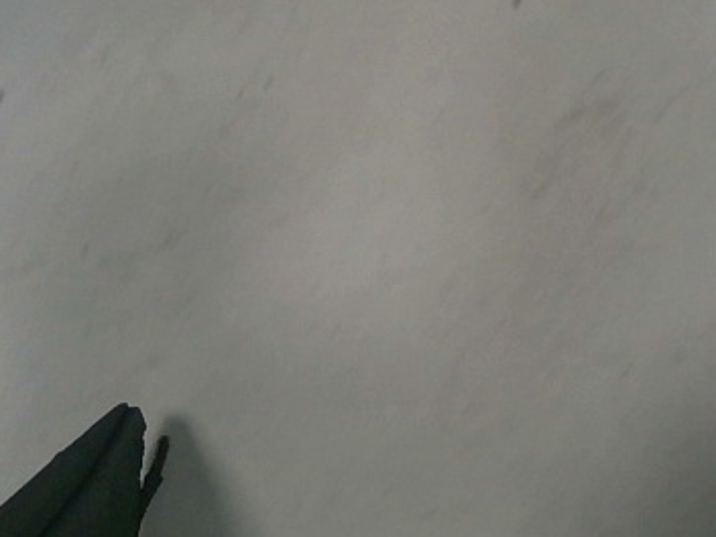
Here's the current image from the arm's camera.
please estimate depth for point [432, 241]
Options: 0.192 m | 0.115 m | 0.069 m | 0.320 m
0.115 m
please estimate depth for point [428, 389]
Options: 0.301 m | 0.111 m | 0.067 m | 0.183 m
0.111 m
please estimate depth for point [363, 350]
Options: 0.172 m | 0.111 m
0.111 m
please estimate depth for point [588, 121]
Options: 0.121 m | 0.055 m
0.121 m
